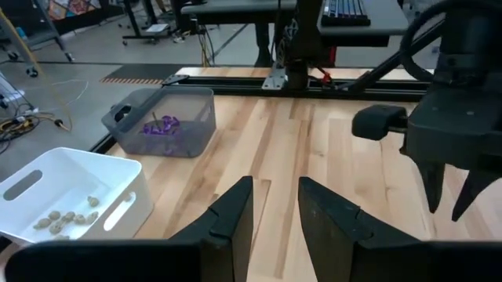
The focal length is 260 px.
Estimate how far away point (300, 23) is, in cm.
50.8
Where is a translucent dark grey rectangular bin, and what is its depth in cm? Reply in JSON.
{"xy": [159, 124], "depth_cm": 58.4}
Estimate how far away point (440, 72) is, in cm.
21.0
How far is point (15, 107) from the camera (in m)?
2.677
